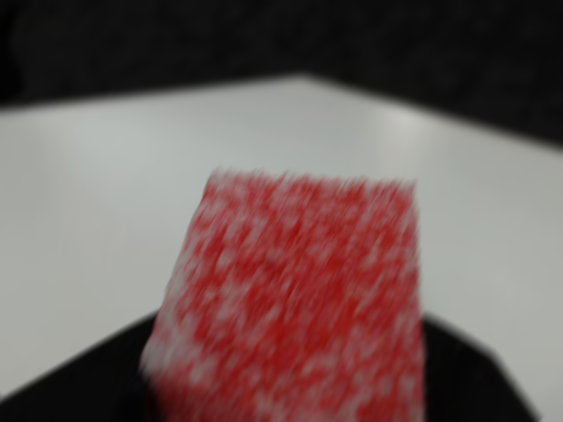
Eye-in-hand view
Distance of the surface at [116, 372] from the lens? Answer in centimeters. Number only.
8.4
